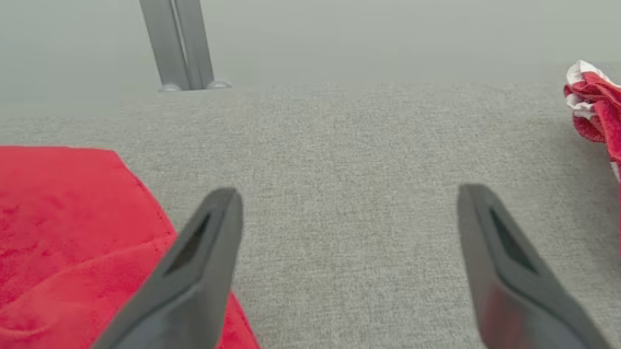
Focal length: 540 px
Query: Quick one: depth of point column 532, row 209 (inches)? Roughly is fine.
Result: Close to 11 in.
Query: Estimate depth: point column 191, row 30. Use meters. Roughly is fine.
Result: Its depth is about 0.72 m.
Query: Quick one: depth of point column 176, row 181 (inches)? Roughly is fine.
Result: It's about 13 in away.
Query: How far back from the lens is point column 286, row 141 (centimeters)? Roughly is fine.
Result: Estimated at 36 cm.
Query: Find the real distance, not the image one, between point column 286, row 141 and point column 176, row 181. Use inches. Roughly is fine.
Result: 3 in or so.
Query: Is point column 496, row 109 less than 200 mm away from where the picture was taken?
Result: no
